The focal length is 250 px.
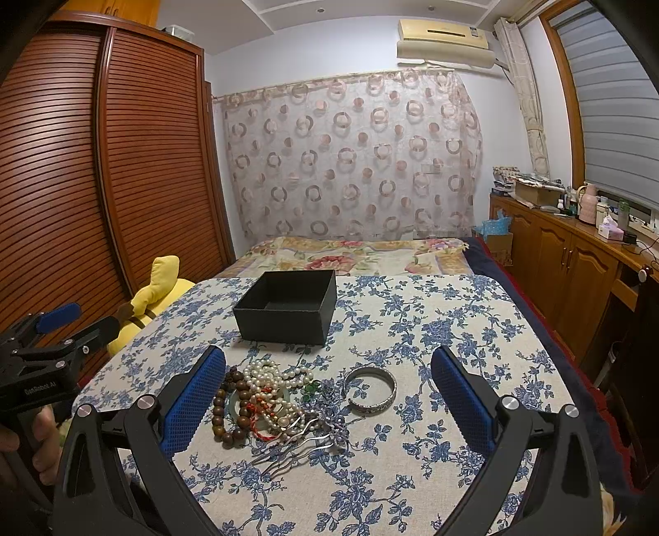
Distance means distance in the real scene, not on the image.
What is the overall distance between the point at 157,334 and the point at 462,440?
0.497 m

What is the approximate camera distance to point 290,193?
220.2 centimetres

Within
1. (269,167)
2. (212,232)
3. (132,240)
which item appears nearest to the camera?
(132,240)

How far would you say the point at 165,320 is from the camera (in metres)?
0.432

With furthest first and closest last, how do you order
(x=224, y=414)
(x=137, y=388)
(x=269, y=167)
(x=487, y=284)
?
(x=269, y=167) → (x=487, y=284) → (x=137, y=388) → (x=224, y=414)

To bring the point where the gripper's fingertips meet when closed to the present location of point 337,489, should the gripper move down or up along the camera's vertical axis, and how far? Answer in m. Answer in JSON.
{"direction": "down", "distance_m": 0.140}

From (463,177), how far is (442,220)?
0.444 m

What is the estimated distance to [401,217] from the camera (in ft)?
6.981

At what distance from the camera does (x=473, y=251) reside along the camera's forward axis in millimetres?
1243

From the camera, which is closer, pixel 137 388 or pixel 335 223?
pixel 137 388

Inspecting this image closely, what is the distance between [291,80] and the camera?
1.748 m

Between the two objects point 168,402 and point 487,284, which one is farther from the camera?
point 487,284

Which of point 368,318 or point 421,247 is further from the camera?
point 421,247

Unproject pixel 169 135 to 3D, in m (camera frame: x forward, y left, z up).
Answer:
(0.909, 0.771, 0.696)

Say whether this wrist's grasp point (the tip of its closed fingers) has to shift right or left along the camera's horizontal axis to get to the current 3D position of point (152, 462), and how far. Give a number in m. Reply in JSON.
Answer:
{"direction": "left", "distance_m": 0.045}

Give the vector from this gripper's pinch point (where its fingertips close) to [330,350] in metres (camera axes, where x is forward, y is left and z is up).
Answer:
(0.199, -0.001, -0.059)

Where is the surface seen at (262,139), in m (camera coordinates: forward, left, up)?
(2.011, 0.601, 1.267)

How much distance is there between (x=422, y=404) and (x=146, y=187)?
1.183 m

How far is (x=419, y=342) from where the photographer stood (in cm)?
32.0

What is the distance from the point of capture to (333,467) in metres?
0.179

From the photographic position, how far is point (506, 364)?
0.810 ft

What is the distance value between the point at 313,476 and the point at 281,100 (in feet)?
8.043

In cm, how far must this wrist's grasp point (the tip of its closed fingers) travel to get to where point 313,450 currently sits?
14.2

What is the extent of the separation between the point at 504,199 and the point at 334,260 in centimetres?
151.4

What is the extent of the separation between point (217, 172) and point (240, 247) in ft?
2.653

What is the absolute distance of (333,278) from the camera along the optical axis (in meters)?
0.403

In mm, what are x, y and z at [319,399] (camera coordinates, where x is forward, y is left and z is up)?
(255, 10, -132)
